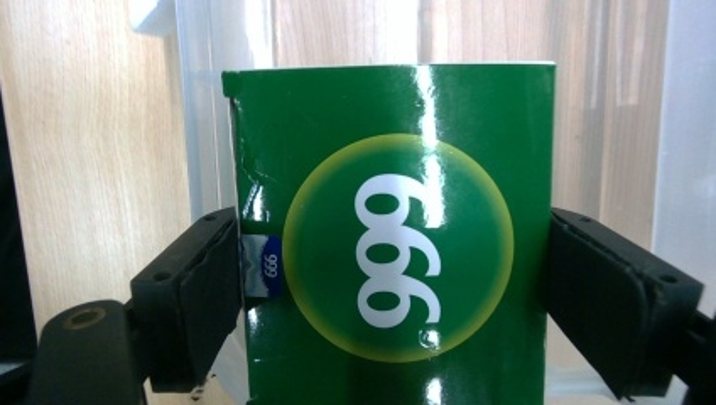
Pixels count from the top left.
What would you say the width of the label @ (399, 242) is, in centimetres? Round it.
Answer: 5 centimetres
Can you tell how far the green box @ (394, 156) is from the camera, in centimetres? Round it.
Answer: 8 centimetres
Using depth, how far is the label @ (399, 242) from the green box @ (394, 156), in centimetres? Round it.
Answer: 2 centimetres
